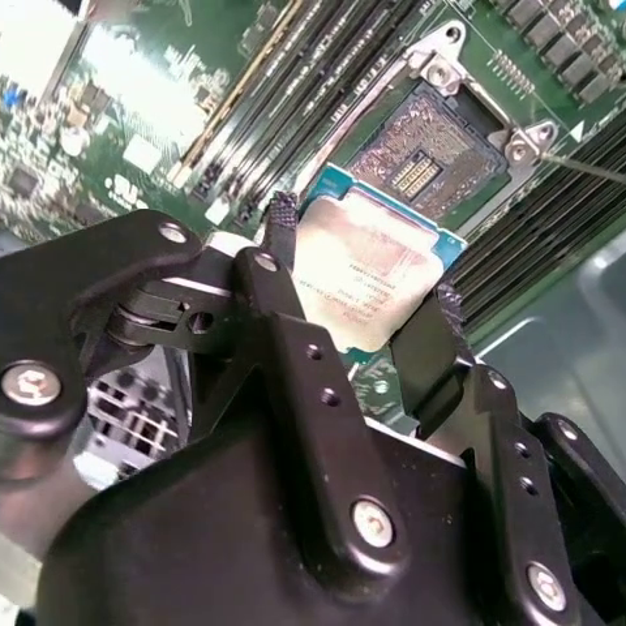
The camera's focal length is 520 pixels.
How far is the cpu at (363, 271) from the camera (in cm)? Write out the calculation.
Actual size ≈ 4.1 cm
Edges: (296, 230), (418, 304)
Apparent size = √((418 − 296)² + (304 − 230)²) = 143 px
Depth = focal length × actual size ÷ apparent size = 520 × 4.1 ÷ 143 = 14.9 cm
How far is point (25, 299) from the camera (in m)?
0.071
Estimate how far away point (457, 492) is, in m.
0.085
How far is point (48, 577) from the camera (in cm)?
5.2
